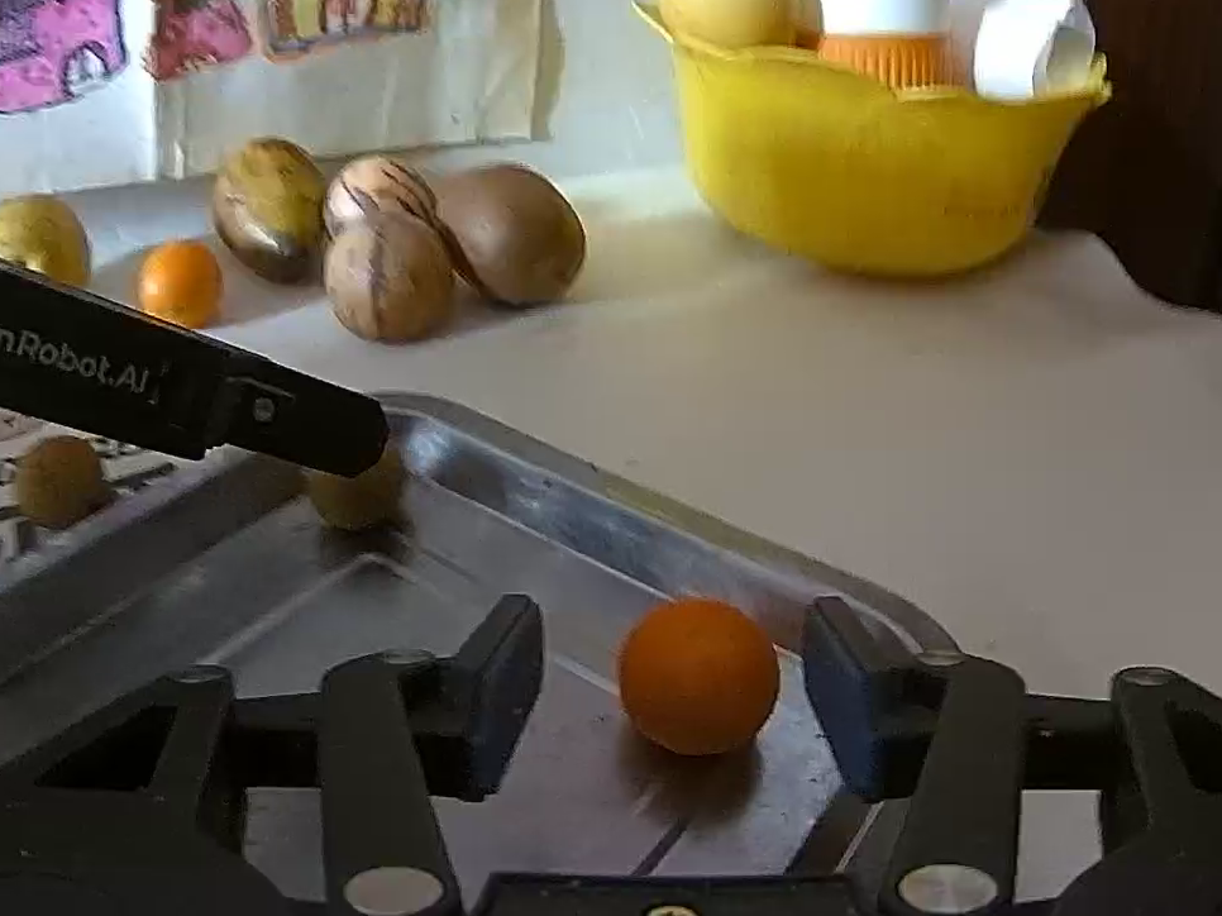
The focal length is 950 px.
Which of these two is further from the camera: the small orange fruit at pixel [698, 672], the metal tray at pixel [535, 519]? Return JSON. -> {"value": "metal tray"}
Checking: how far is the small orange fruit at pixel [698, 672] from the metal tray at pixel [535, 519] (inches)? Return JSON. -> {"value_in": 3.3}
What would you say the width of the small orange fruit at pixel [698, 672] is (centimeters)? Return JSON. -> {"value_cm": 3.2}
